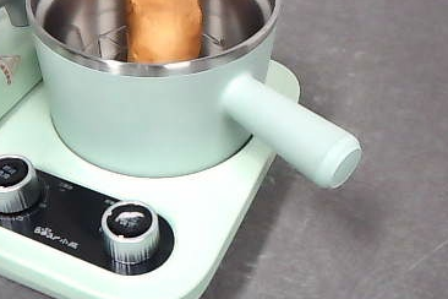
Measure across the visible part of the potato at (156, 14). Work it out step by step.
Physical size ~ 4.7 cm
Edges: (128, 15), (202, 13)
Apparent size = sqrt((202 - 128)**2 + (15 - 13)**2) = 74 px
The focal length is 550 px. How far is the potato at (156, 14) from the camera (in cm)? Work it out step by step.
Distance = focal length * physical size / apparent size = 550 * 4.7 / 74 = 34.9 cm
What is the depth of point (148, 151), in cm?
34.4
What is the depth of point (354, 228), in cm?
40.8
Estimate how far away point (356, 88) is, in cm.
51.2
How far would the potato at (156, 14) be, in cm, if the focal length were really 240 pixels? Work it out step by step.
Distance = focal length * physical size / apparent size = 240 * 4.7 / 74 = 15.2 cm
